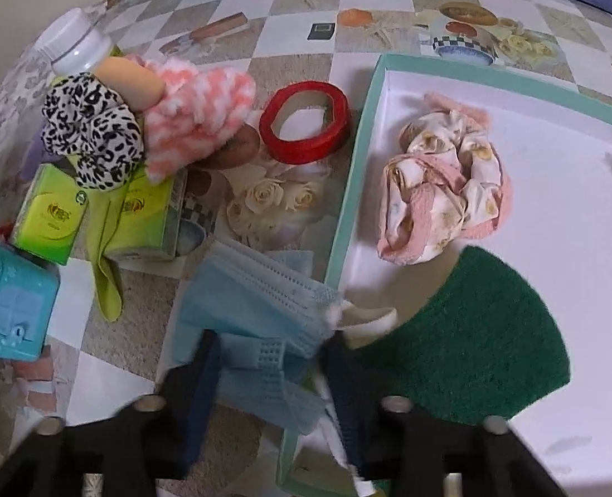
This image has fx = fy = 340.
depth order the light blue face mask at x=257, y=297 vs the pink-and-white fluffy sock at x=195, y=121 - farther = pink-and-white fluffy sock
the spot at pixel x=506, y=249 z distance from camera (cm) = 15.5
sensor-to-red tape roll at x=304, y=123 distance (cm) = 20.9
the spot at pixel x=82, y=406 camera distance (cm) = 16.8
Euclidean the floral pink scrunchie at x=446, y=188–the red tape roll at x=304, y=123 (cm) = 10.5
nearest to cam (the floral pink scrunchie at x=446, y=188|the spot at pixel x=425, y=394) = spot at pixel x=425, y=394
the spot at pixel x=11, y=90 vs the spot at pixel x=400, y=86 depth delta (cm) = 18.4
distance from camera to the spot at pixel x=357, y=454 (cm) = 7.0
